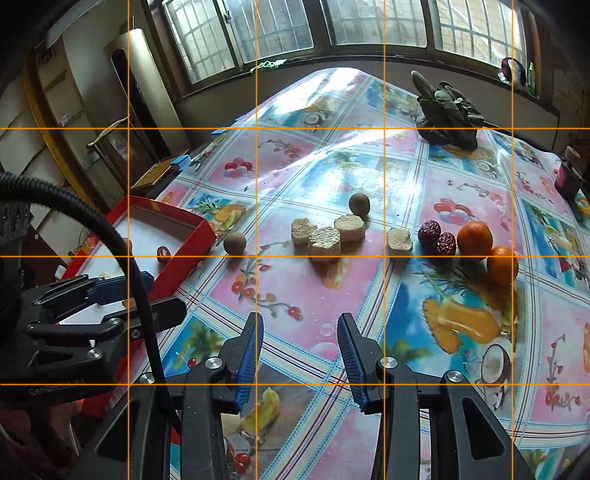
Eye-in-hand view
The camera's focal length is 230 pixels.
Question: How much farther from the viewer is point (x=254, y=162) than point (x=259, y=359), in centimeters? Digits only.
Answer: 16.6

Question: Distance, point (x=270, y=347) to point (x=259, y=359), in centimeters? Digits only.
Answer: 1.2

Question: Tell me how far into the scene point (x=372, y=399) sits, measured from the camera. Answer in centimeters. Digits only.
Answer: 6.1

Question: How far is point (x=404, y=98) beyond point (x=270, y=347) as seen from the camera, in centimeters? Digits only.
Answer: 20.7

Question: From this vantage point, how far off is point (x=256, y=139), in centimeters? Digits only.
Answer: 33.4

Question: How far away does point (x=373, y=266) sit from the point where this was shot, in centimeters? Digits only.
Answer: 18.1

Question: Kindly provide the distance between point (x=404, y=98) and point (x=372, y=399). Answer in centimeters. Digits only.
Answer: 54.9

